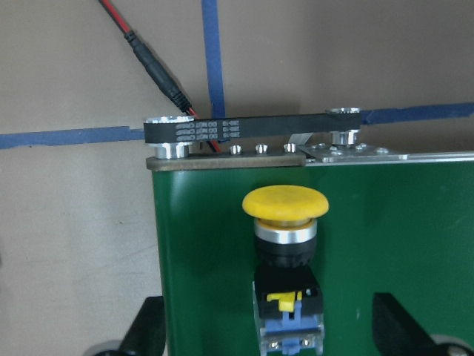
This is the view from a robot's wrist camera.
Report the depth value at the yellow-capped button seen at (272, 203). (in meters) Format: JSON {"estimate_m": 0.163}
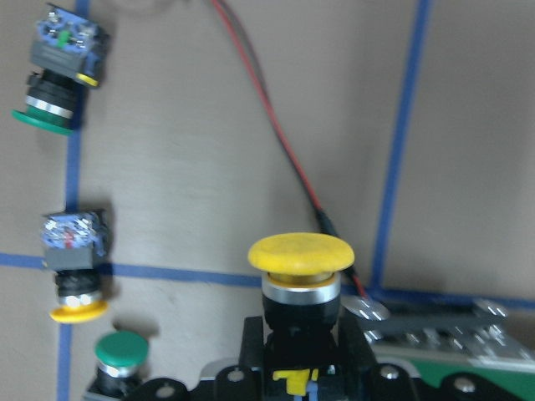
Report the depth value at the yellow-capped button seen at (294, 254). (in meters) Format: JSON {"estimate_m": 0.137}
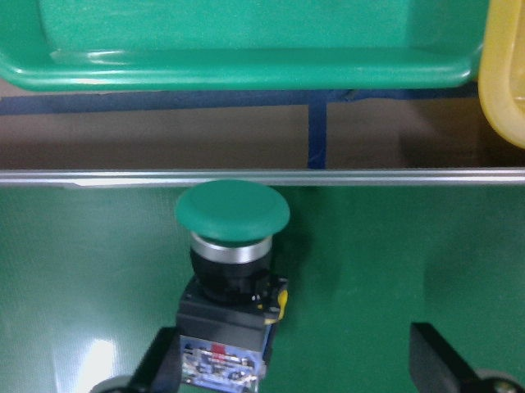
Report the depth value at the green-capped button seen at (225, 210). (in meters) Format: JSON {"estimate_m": 0.129}
